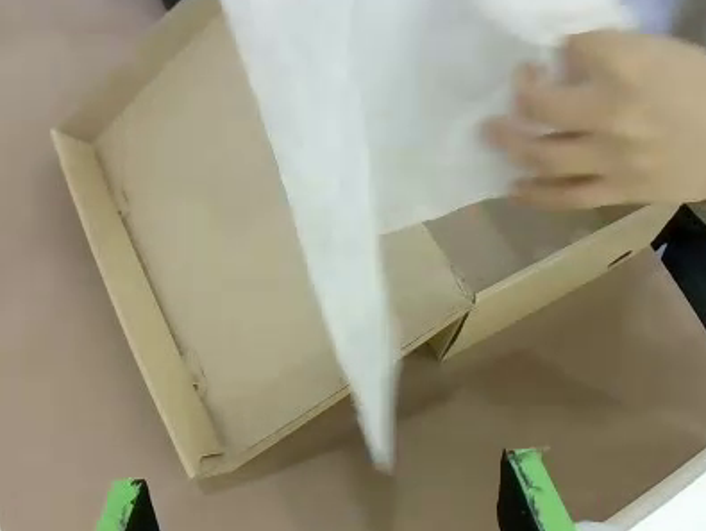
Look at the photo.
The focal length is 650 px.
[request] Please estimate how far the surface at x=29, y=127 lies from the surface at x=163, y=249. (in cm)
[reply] 34.7 cm
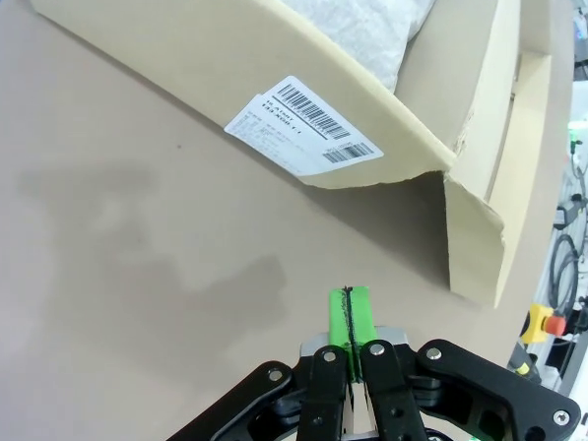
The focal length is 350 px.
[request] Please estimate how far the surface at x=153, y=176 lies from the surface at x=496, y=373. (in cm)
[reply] 18.2 cm
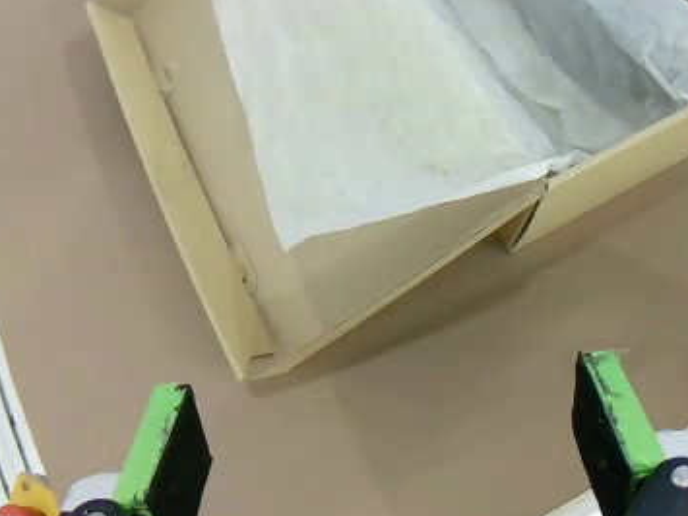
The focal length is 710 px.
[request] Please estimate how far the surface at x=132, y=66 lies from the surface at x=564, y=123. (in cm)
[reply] 41.7 cm
